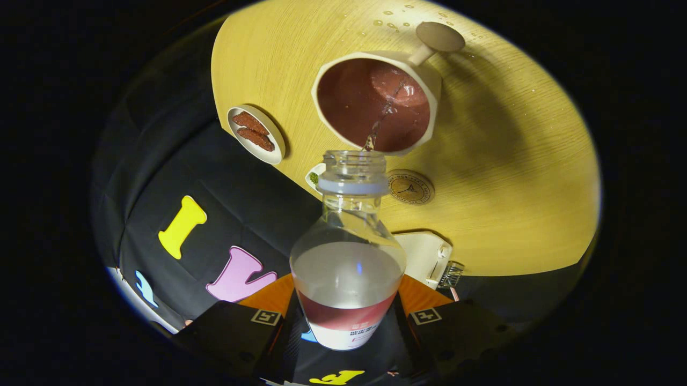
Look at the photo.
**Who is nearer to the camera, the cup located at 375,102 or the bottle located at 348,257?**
the bottle

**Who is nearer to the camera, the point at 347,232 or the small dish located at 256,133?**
the point at 347,232

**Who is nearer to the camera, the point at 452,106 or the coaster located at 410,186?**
the point at 452,106

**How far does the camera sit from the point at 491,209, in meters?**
That's 0.224 m.

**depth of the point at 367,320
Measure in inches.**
3.2 in.

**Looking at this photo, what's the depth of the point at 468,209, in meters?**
Estimated at 0.259 m.

